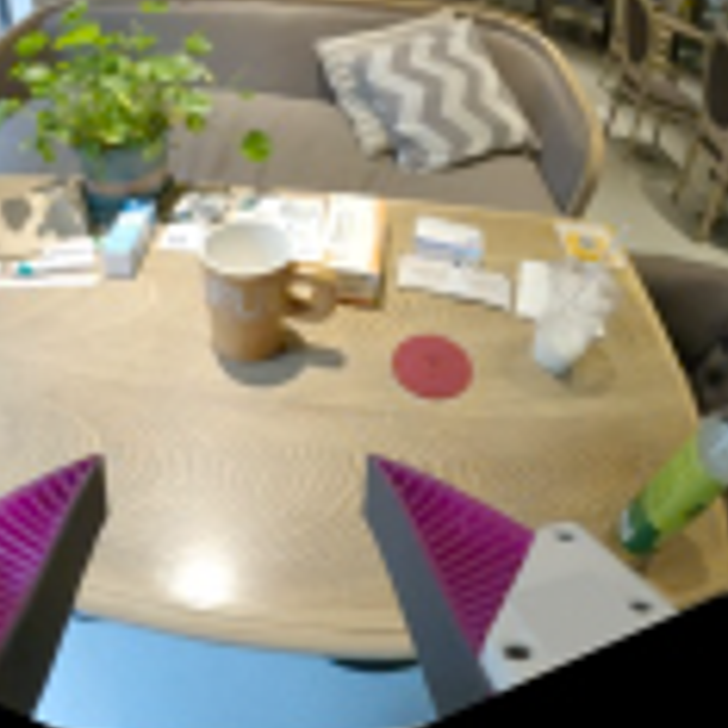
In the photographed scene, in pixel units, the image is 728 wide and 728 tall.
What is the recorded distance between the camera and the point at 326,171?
1252mm

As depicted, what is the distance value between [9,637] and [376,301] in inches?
23.55

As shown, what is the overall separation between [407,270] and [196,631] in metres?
0.49

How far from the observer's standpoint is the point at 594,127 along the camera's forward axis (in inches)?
45.60

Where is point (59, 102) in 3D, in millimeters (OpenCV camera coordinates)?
(-384, -329, 557)

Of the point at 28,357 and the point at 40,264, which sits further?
the point at 40,264

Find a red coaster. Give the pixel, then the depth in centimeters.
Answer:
(432, 364), 59.6 centimeters

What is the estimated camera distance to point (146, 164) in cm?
64.9

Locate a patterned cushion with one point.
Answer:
(426, 84)

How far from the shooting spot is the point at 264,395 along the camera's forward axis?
53.9 centimetres

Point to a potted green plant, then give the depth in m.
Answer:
(115,115), 0.560 m

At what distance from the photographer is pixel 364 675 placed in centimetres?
96.2

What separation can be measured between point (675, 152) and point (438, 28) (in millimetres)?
2598

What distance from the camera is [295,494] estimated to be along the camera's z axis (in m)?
0.47

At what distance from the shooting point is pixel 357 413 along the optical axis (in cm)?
54.0

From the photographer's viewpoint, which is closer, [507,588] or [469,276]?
[507,588]

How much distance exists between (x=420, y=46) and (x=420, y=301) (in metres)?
0.99

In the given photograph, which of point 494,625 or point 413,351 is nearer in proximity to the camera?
point 494,625

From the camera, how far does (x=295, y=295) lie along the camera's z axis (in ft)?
1.75

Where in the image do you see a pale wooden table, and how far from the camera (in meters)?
(133, 407), 0.503 meters

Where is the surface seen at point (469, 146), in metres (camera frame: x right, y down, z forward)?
(0.293, -0.542, 1.312)

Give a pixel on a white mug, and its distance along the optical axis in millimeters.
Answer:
(245,276), 460 millimeters
